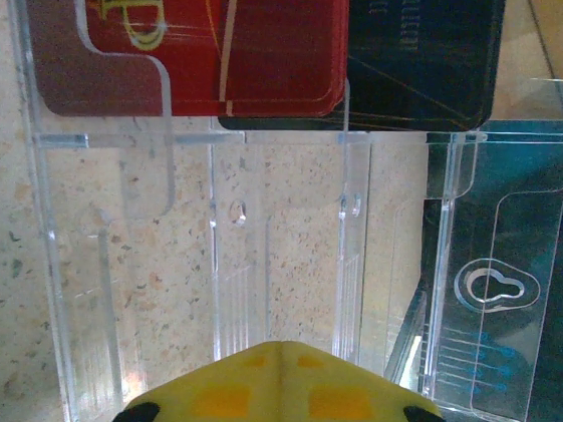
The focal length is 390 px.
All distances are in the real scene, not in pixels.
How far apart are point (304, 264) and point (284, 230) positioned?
3.1 cm

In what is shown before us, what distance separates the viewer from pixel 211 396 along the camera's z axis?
0.07m

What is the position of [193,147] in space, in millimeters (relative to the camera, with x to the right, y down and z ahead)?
(-26, -19, 115)

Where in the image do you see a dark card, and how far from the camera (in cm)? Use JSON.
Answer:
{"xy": [425, 49], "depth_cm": 7.6}

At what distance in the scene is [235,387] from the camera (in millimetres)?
68

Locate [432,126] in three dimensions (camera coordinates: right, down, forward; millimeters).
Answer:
(31, -17, 80)

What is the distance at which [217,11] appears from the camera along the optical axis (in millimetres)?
67

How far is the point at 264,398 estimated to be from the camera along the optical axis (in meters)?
0.06

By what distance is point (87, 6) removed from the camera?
0.07 meters

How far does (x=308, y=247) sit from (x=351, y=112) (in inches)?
4.87

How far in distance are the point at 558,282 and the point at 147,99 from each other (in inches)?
23.27

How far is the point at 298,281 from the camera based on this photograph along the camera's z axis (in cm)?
19.2

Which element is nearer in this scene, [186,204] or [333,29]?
[333,29]

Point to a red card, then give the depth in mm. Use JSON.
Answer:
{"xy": [254, 49], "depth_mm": 68}

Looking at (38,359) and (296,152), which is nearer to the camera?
(38,359)

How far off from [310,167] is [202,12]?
126 mm

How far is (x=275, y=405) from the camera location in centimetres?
6.2

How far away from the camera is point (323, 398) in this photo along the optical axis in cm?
6.8

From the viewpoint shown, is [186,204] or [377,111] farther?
[186,204]
